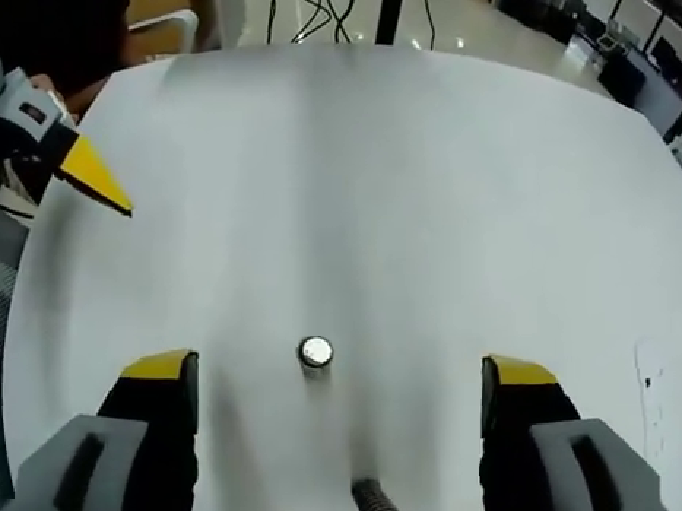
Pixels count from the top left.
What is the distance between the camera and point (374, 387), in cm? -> ~17.0 cm.
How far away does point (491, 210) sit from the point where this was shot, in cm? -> ~23.8 cm.
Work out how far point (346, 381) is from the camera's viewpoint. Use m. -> ~0.171 m.
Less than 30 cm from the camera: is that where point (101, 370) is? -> Yes.
